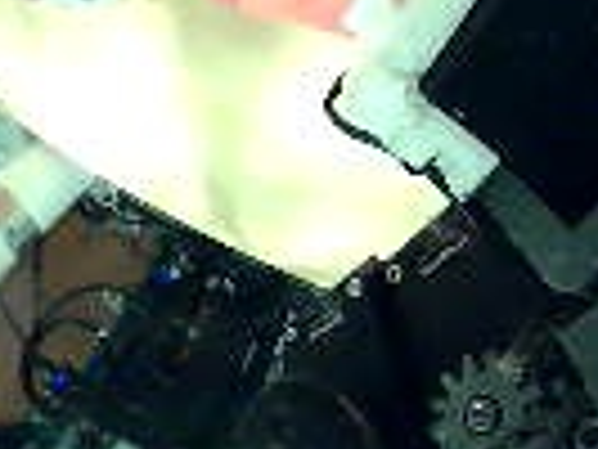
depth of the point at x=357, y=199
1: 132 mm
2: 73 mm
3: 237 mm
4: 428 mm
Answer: 3: 237 mm
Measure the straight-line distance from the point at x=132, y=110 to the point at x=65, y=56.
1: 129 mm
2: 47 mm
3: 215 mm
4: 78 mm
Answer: 4: 78 mm
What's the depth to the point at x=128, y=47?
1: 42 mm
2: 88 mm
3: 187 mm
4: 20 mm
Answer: 3: 187 mm
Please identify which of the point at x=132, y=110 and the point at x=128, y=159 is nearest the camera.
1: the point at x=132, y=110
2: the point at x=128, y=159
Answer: 1: the point at x=132, y=110
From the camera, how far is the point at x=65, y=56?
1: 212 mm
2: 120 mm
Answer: 1: 212 mm
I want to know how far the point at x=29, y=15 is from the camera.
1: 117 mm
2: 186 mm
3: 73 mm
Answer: 2: 186 mm
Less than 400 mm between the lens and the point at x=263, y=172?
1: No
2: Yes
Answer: 2: Yes
